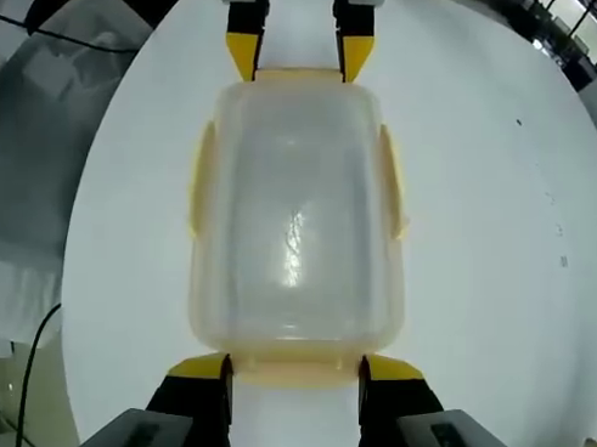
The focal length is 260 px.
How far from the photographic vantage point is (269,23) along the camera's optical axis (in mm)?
299

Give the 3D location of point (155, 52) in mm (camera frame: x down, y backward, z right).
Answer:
(-269, -285, -214)

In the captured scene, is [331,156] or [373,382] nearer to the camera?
[373,382]

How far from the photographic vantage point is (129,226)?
8.03 inches

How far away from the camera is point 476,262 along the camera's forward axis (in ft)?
0.655

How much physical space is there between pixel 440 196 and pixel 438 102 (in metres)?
0.133

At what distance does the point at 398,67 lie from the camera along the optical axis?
0.272 m

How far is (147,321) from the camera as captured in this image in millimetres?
180

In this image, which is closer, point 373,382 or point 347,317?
point 373,382

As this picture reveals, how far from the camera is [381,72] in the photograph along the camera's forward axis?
0.266 metres

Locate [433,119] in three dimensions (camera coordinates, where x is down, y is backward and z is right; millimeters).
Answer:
(-120, -247, 152)

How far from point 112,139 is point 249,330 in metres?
0.267

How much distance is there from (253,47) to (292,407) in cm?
26.1

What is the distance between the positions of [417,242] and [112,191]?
298 millimetres

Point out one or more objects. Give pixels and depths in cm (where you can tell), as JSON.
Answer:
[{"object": "chair", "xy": [13, 154]}, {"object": "container", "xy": [296, 221], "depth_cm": 18.8}]

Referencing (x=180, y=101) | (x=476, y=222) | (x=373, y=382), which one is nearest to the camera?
(x=373, y=382)

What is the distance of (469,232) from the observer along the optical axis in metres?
0.208

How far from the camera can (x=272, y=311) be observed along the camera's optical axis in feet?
0.541
